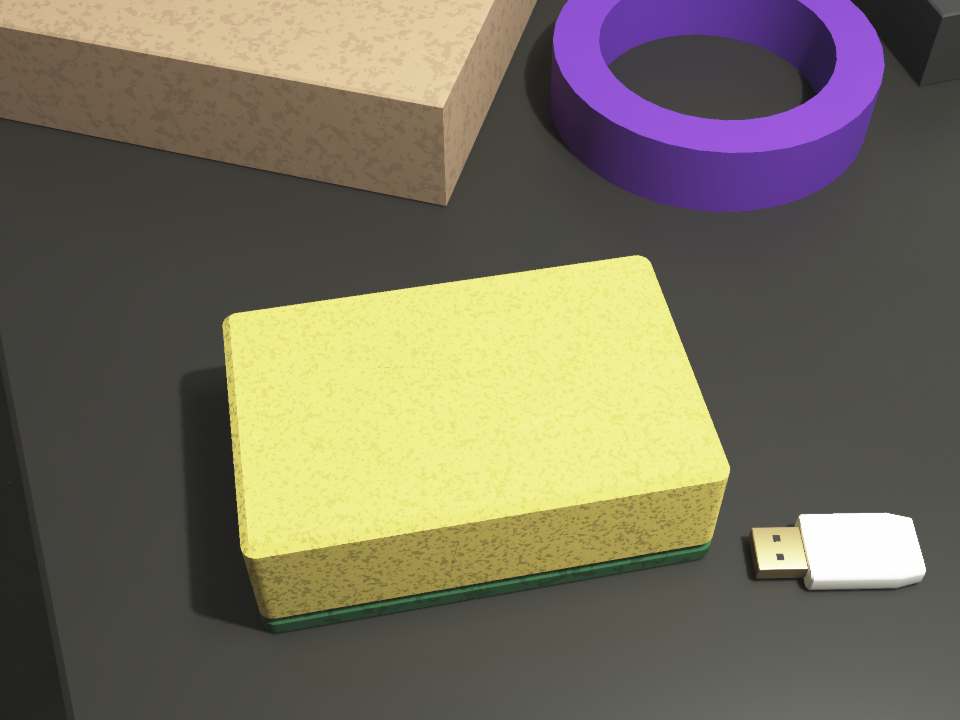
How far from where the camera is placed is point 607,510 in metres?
0.280

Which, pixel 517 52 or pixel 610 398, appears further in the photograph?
pixel 517 52

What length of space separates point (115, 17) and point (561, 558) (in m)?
0.221

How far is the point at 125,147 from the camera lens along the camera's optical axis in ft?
1.333

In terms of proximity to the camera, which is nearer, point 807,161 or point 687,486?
point 687,486

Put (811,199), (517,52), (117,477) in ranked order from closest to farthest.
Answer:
(117,477) < (811,199) < (517,52)

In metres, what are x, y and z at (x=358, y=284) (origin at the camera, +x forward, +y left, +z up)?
(0.367, 0.036, 0.022)

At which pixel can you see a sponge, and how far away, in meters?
(466,441), 0.285 meters

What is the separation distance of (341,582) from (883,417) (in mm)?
154

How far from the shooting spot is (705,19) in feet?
1.437

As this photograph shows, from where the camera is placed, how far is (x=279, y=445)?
0.284 m

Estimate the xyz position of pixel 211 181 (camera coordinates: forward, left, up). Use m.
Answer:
(0.396, 0.086, 0.057)

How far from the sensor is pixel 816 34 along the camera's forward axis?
1.356 feet

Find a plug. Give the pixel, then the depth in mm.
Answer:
(840, 551), 300 mm

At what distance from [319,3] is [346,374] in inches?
5.81

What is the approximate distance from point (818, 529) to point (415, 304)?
11.4 cm

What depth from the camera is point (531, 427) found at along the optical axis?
0.942ft

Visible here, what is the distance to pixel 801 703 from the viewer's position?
0.283 metres

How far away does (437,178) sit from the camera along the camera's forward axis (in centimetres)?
37.9
